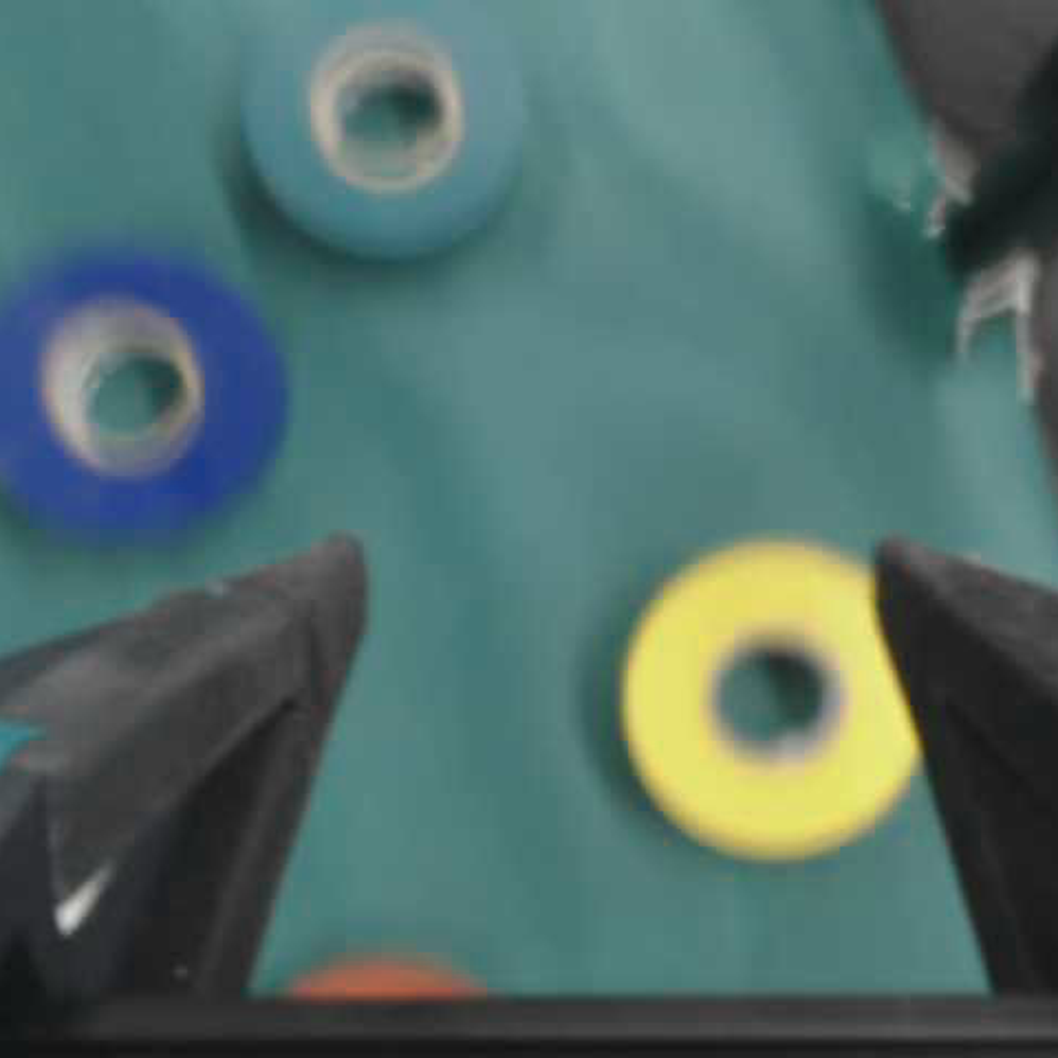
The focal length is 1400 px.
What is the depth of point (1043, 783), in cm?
12.0
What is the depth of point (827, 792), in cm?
35.3
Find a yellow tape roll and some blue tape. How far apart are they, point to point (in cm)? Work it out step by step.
Yellow tape roll: at (796, 600), depth ~ 35.6 cm
Blue tape: at (91, 505), depth ~ 34.7 cm
Difference across the image ~ 17.7 cm
Depth difference = 35.6 - 34.7 = 0.9 cm
Distance = sqrt(difference across the image**2 + depth difference**2) = sqrt(17.7**2 + 0.9**2) = 17.7 cm
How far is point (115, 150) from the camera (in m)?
0.373
